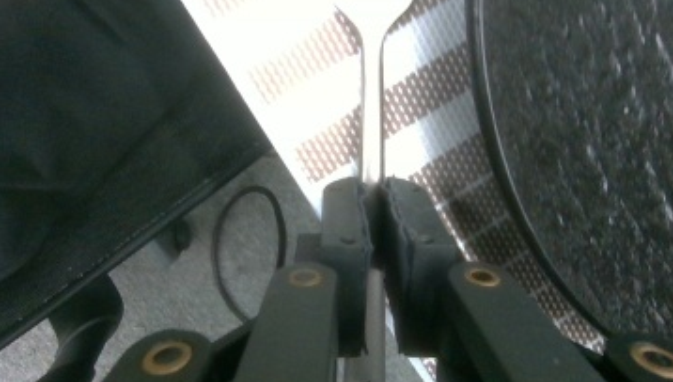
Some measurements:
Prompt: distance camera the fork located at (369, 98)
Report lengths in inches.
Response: It's roughly 4 in from the lens.

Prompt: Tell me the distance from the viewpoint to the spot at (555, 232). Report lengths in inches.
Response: 4 in, roughly.

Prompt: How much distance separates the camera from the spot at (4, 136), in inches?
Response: 8 in, roughly.

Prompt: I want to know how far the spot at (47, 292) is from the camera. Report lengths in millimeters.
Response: Its depth is about 253 mm.

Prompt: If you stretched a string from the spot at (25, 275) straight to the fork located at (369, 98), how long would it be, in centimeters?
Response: Roughly 25 cm.

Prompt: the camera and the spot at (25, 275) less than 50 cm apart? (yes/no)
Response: Yes.

